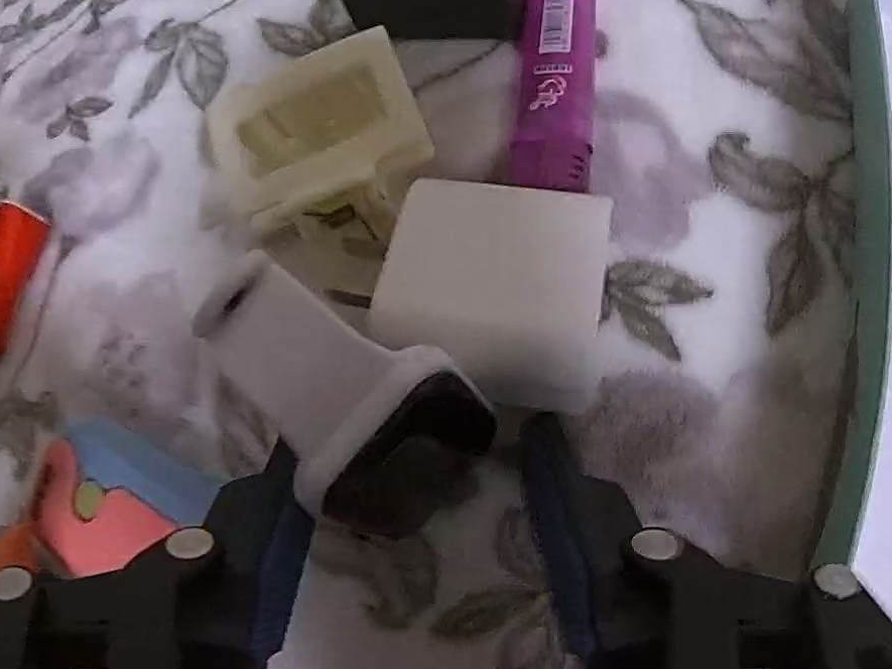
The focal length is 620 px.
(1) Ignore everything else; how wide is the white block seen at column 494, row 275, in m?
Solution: 0.042 metres
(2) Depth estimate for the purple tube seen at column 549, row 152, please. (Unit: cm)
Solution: 14.2 centimetres
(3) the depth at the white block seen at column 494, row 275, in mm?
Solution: 114 millimetres
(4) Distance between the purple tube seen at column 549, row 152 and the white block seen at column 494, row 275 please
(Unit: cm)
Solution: 4.3 centimetres
